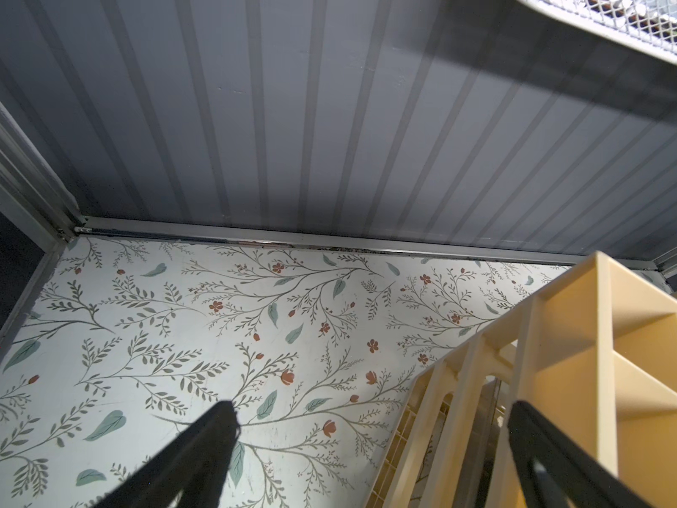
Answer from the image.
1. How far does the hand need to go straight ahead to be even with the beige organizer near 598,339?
4.6 cm
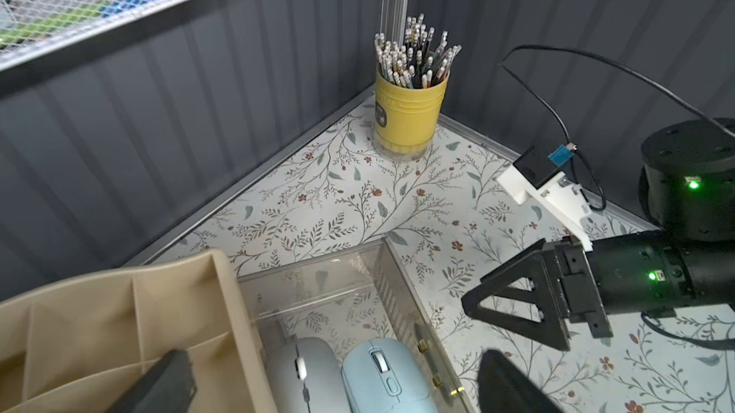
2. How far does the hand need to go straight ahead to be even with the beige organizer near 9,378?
7.3 cm
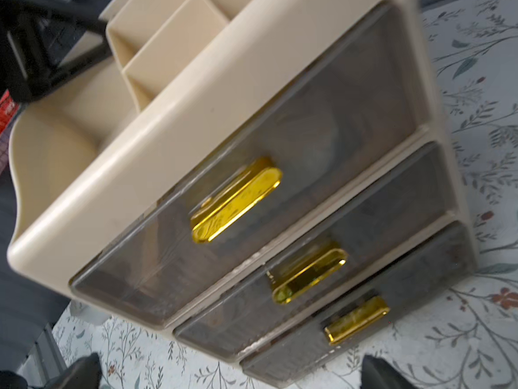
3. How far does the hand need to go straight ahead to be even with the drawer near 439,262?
10.9 cm
